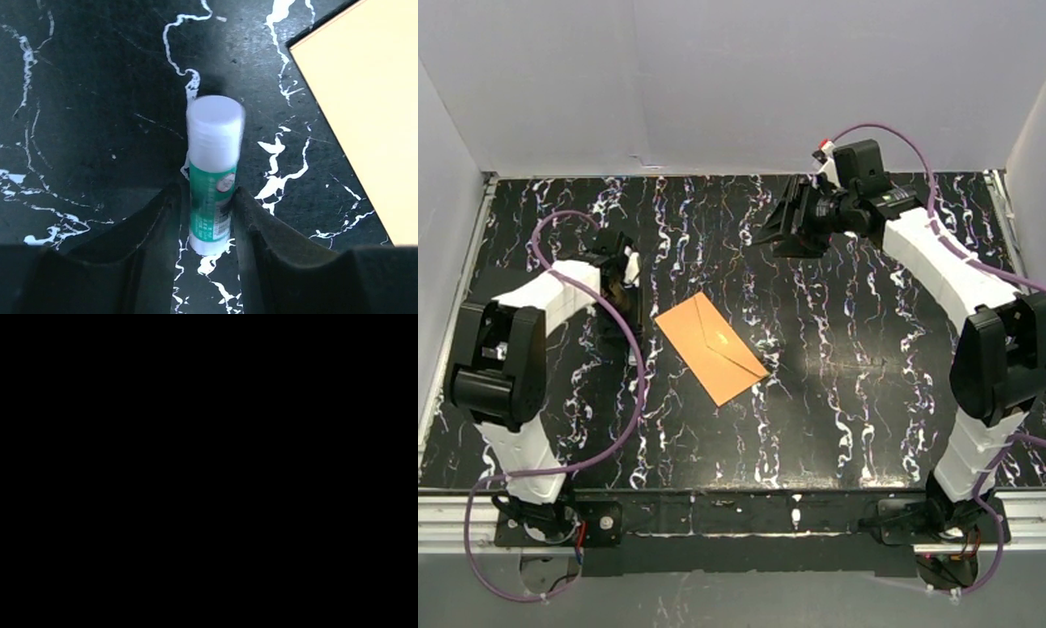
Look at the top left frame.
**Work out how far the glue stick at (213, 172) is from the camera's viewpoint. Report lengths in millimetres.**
about 124 millimetres

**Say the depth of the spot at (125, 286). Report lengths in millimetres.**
about 64 millimetres

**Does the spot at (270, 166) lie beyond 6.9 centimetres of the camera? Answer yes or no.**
yes

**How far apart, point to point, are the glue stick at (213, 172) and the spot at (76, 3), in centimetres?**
about 7.4 centimetres

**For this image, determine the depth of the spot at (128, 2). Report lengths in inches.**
about 4.0 inches

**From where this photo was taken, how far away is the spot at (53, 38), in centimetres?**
about 10.6 centimetres

